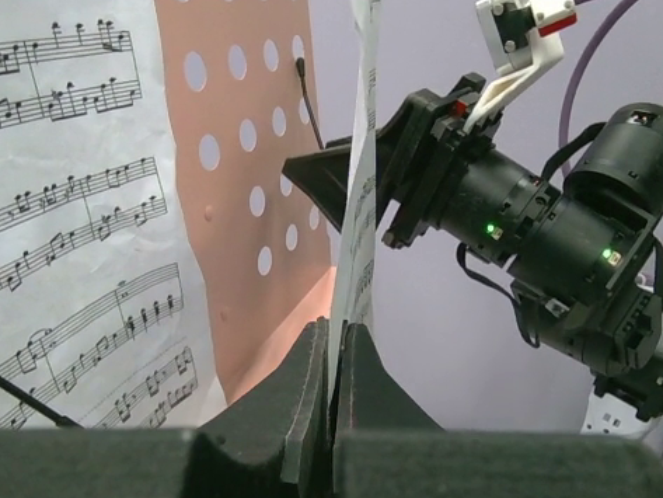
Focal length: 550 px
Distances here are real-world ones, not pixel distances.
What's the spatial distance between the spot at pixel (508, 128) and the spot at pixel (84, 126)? 586 millimeters.
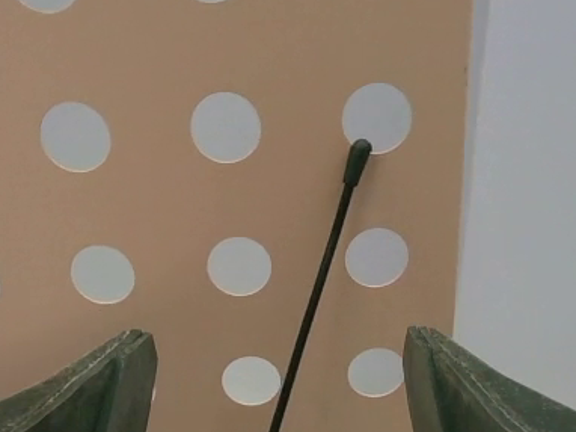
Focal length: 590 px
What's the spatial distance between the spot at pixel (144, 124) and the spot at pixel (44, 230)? 45 millimeters.
